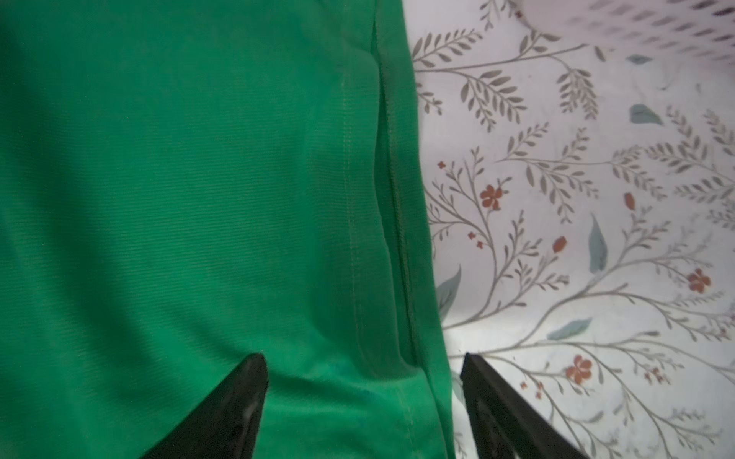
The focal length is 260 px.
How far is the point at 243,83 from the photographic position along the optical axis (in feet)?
0.411

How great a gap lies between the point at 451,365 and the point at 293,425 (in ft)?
0.290

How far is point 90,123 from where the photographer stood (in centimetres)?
11.7

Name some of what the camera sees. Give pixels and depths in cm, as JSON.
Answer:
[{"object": "stitched hem", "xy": [397, 199], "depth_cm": 13.6}]

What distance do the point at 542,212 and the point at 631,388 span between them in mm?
111

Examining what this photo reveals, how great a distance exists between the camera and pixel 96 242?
0.116 meters

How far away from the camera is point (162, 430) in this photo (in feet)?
0.403

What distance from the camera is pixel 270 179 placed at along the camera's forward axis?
128 mm

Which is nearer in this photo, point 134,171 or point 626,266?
point 134,171

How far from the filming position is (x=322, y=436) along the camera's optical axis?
13.3 centimetres

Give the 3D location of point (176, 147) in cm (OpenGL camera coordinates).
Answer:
(-8.9, 3.4, -12.2)

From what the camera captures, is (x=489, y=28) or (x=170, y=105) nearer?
(x=170, y=105)

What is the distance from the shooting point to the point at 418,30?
0.460ft

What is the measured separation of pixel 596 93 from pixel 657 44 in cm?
2.8

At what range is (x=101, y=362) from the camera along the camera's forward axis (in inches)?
4.65

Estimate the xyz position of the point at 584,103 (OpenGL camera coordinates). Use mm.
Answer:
(127, 65, -148)

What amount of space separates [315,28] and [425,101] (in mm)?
67
